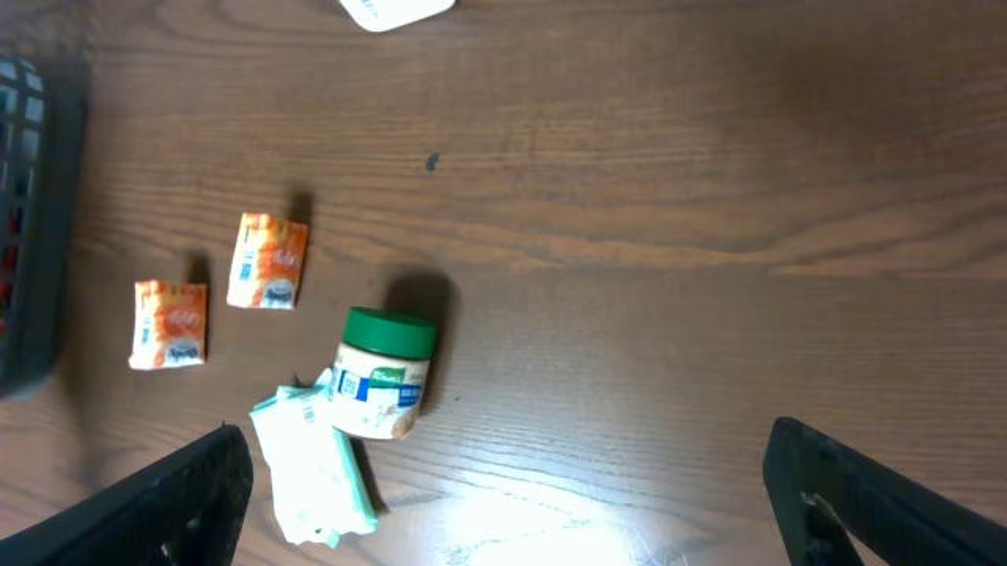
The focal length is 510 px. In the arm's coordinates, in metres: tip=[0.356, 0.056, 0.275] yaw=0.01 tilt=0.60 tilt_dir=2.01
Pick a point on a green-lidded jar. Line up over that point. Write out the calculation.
Green-lidded jar: at (389, 338)
Where the gripper would land: (610, 371)
Offset right in the picture ≈ -0.144 m
Offset up in the picture ≈ 0.022 m
Picture right, in the arm's axes = (cos(yaw), sin(yaw)) = (cos(0.01), sin(0.01)) = (1.000, 0.010)
Picture up, in the arm's axes = (-sin(yaw), cos(yaw)) = (-0.010, 1.000)
Move = offset right × picture right + offset up × picture up = -0.144 × (1.000, 0.010) + 0.022 × (-0.010, 1.000) = (-0.144, 0.021) m
New position = tip + move = (0.356, 0.056) + (-0.144, 0.021) = (0.212, 0.077) m
Distance to move = √((-0.144)² + 0.021²) = 0.146 m
Lined up to begin with (within 0.02 m)? 0.146 ≥ 0.02, so no
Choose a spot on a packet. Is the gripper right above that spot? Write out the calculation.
Packet: at (268, 261)
Where the gripper would land: (610, 371)
Offset right in the picture ≈ -0.261 m
Offset up in the picture ≈ 0.083 m
Picture right, in the arm's axes = (cos(yaw), sin(yaw)) = (cos(0.01), sin(0.01)) = (1.000, 0.010)
Picture up, in the arm's axes = (-sin(yaw), cos(yaw)) = (-0.010, 1.000)
Move = offset right × picture right + offset up × picture up = -0.261 × (1.000, 0.010) + 0.083 × (-0.010, 1.000) = (-0.262, 0.080) m
New position = tip + move = (0.356, 0.056) + (-0.262, 0.080) = (0.094, 0.136) m
Distance to move = √((-0.262)² + 0.080²) = 0.274 m
Lined up (within 0.02 m)? 0.274 ≥ 0.02, so no
